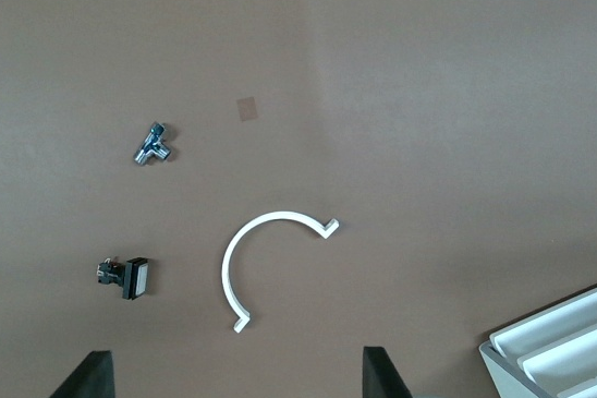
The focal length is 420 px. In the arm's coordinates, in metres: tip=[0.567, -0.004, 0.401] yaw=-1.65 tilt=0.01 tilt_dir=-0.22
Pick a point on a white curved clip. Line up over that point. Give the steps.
White curved clip: pixel (279, 215)
Going straight down, the gripper lands at: (259, 222)
Offset right in the picture ≈ 0.026 m
Offset up in the picture ≈ 0.009 m
Picture right, in the arm's axes = (cos(yaw), sin(yaw)) = (cos(-1.65), sin(-1.65)) = (-0.079, -0.997)
Picture up, in the arm's axes = (-sin(yaw), cos(yaw)) = (0.997, -0.079)
Move = offset right · picture right + offset up · picture up = 0.026 · (-0.079, -0.997) + 0.009 · (0.997, -0.079) = (0.007, -0.027) m
Goal = tip + move = (0.567, -0.004) + (0.007, -0.027) = (0.574, -0.031) m
Length of the move = √(0.007² + (-0.027)²) = 0.028 m
Lined up already (within 0.02 m)? 0.028 ≥ 0.02, so no
